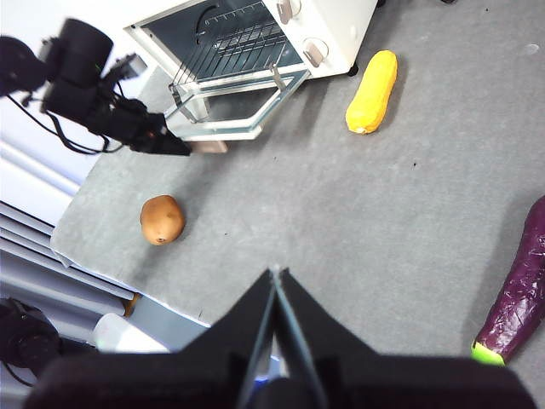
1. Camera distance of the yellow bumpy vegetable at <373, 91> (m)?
0.48 m
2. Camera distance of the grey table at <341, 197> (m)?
0.47 m
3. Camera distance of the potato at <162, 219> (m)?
0.58 m
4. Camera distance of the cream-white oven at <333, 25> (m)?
0.49 m
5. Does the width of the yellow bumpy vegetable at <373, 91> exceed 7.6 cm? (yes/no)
no
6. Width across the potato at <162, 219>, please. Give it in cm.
6 cm
